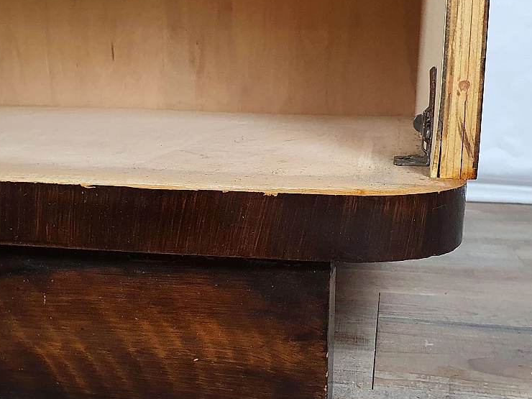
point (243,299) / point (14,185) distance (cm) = 12.1
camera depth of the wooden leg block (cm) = 54.5
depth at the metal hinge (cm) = 58.6
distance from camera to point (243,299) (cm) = 53.3
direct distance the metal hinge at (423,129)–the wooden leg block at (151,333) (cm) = 17.9
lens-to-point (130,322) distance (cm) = 54.5
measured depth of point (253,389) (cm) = 54.7
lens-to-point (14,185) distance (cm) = 51.5
